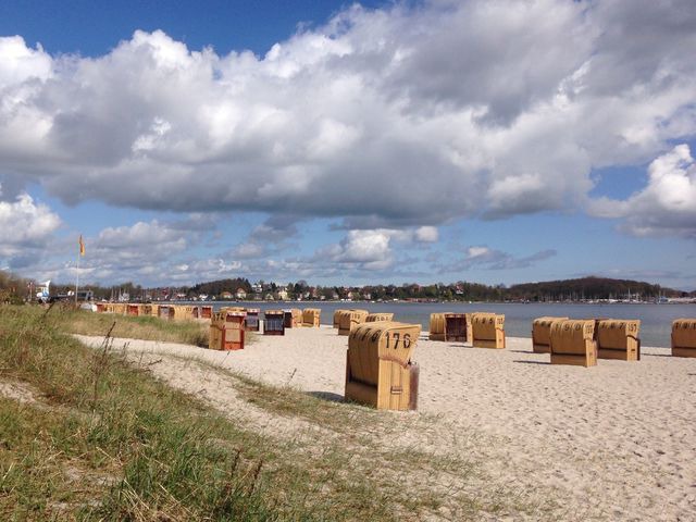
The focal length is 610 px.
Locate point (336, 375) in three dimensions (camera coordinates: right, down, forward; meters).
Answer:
(-0.28, 2.84, 15.04)

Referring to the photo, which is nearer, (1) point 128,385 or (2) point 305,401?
(1) point 128,385

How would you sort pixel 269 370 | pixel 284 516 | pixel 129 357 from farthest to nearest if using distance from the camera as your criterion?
pixel 269 370
pixel 129 357
pixel 284 516

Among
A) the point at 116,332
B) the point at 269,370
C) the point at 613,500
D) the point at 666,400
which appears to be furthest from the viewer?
the point at 116,332

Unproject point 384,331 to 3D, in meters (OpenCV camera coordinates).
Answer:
(0.58, 1.12, 9.75)

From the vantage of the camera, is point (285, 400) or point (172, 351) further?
point (172, 351)

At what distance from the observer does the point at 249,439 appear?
5910 mm

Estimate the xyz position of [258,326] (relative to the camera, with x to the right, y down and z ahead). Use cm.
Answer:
(-578, 424, 3919)

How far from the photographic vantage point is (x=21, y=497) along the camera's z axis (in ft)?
11.1

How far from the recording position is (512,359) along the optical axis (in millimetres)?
22219

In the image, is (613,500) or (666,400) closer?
(613,500)

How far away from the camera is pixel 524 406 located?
11.6 m

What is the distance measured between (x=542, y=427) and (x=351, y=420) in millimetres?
3286

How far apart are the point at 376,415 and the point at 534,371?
10549 millimetres

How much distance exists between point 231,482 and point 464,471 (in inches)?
134

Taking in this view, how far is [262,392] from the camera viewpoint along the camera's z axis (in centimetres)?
920

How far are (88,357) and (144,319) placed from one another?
2103 cm

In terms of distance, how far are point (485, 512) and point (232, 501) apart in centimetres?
238

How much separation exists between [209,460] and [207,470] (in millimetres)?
344

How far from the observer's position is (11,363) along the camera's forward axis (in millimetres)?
6176

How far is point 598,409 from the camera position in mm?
11469

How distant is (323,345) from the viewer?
89.5 feet

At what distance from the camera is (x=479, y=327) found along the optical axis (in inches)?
1090
